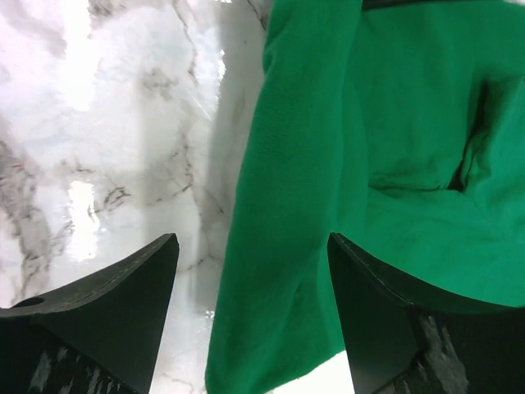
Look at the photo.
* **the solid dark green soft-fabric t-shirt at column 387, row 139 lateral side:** right
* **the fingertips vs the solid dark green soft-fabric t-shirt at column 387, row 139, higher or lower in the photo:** lower
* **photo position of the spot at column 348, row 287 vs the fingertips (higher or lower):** lower
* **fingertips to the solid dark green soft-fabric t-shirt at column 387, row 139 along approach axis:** 7 cm
